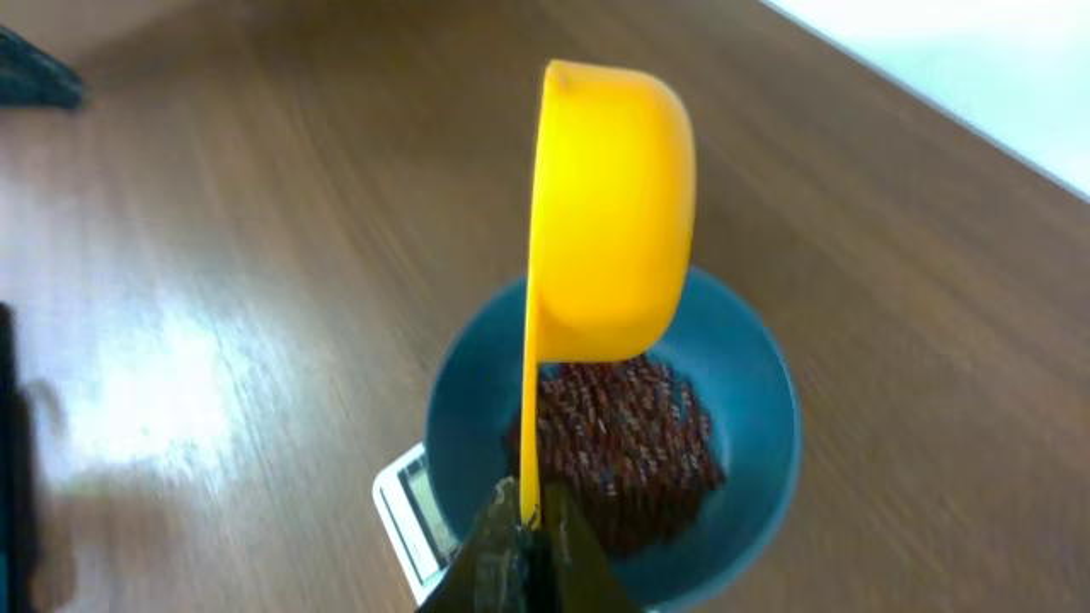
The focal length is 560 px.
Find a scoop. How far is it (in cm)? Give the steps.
Position in the image: (615, 160)
Opposite edges: (529, 293), (677, 303)
Span in the image = √((677 − 529)² + (303 − 293)²) = 148 px
Real span ≈ 2.7 cm
Depth = focal length × real span / span in the image = 560 × 2.7 / 148 = 10.2 cm
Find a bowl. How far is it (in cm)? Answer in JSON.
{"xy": [717, 346], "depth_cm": 28.8}
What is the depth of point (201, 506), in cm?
38.3
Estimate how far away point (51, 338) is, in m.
0.492
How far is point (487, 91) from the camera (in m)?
0.525
